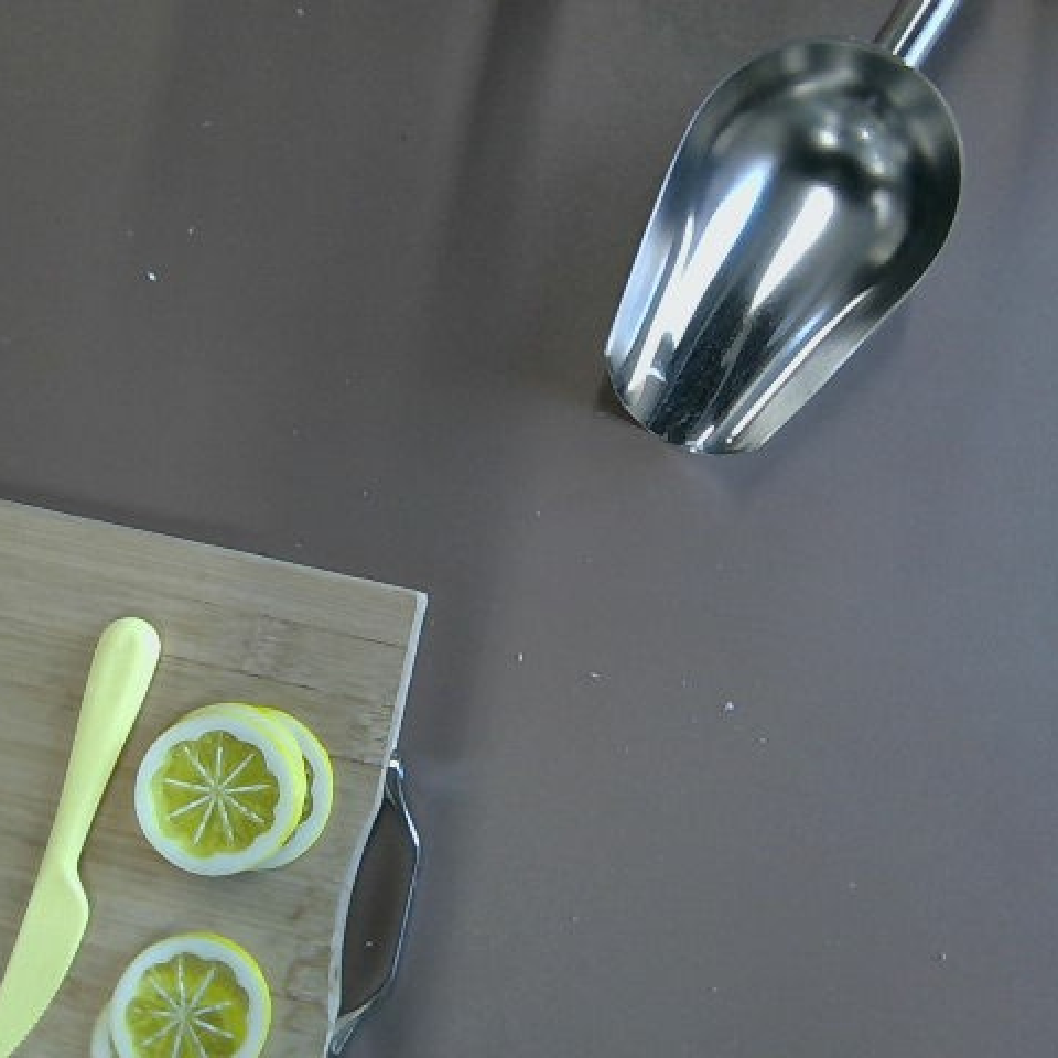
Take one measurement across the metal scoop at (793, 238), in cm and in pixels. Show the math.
Physical span ≈ 14.7 cm
Edges: (710, 452), (869, 44)
Span in pixels = √((869 - 710)² + (452 - 44)²) = 438 px
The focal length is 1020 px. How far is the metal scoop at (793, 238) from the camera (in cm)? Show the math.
Depth = focal length · physical span / span in pixels = 1020 · 14.7 / 438 = 34.2 cm
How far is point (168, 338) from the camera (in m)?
0.40
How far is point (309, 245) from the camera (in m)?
0.40
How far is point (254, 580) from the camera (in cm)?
37.8
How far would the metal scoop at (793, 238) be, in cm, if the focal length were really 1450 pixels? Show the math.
Depth = focal length · physical span / span in pixels = 1450 · 14.7 / 438 = 48.7 cm
